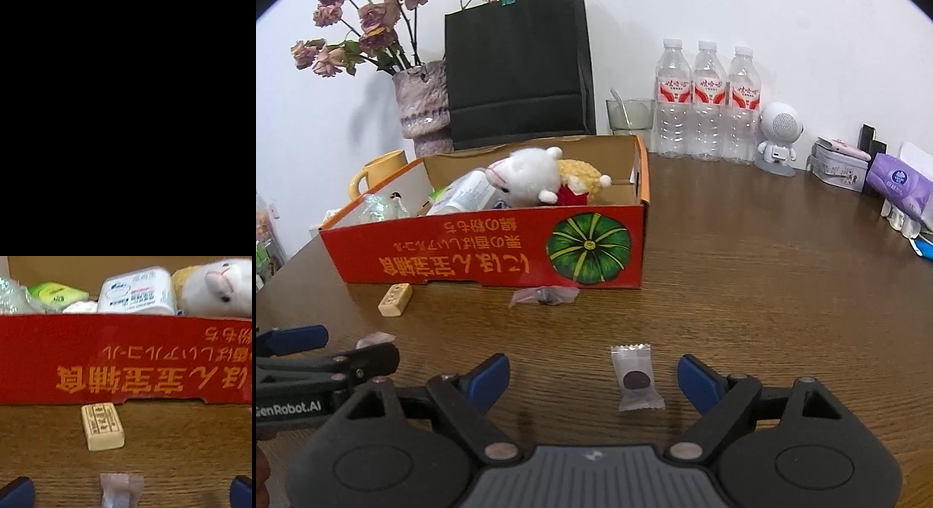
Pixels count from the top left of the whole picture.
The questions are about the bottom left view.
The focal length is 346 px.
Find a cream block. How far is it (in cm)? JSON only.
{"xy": [102, 427], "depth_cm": 20.8}
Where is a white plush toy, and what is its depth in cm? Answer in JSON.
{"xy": [232, 290], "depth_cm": 24.8}
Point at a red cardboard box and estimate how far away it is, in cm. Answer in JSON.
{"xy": [145, 364], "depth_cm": 22.3}
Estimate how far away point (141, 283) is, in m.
0.272
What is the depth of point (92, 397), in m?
0.237
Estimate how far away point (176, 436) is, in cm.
22.4
